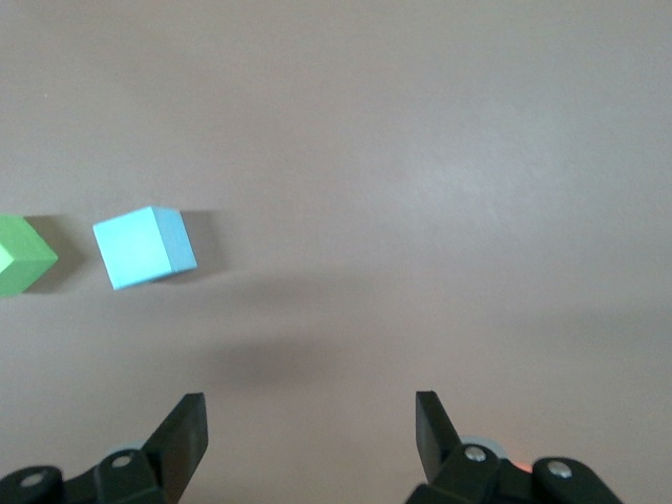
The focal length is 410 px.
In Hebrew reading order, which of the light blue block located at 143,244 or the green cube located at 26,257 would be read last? the green cube
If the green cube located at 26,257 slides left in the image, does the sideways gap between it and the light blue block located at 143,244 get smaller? no
